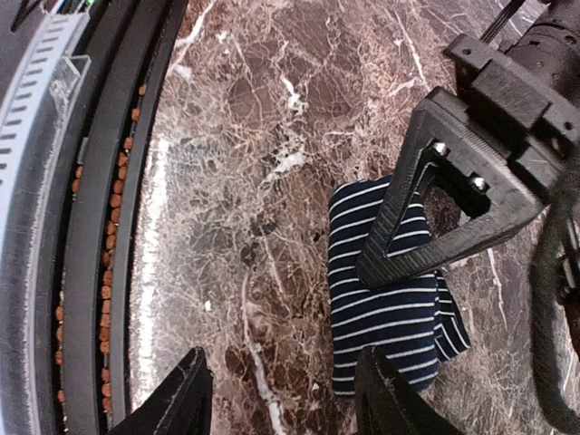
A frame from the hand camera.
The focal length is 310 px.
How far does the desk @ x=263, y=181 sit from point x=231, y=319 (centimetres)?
Best guess: 7.5 cm.
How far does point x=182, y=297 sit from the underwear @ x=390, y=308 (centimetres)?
Best guess: 9.9 cm.
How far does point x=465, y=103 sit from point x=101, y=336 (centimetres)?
Best guess: 20.7 cm.
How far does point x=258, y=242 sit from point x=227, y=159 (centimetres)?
Best guess: 5.0 cm.
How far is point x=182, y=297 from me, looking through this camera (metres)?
0.148 m, roughly.
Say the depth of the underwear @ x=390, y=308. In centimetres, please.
Close to 11.9 cm.
